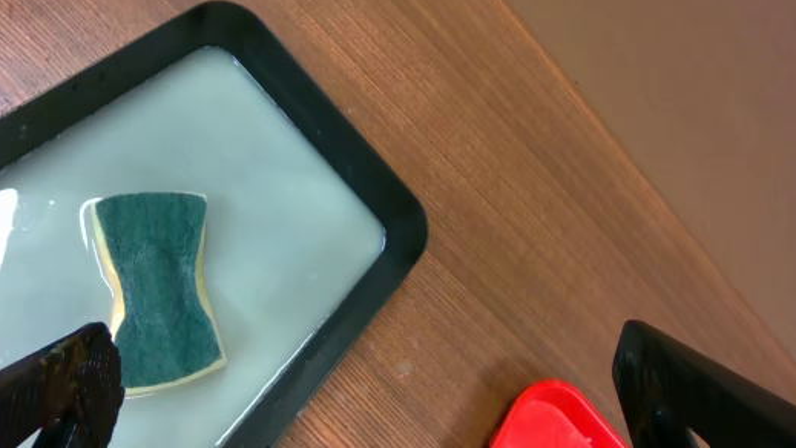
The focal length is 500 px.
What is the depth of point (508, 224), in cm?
38.4
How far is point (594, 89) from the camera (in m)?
0.459
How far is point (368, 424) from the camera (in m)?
0.288
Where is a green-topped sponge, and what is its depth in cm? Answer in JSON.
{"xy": [149, 224], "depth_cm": 23.3}
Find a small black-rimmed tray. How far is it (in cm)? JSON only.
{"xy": [198, 115], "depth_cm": 29.1}
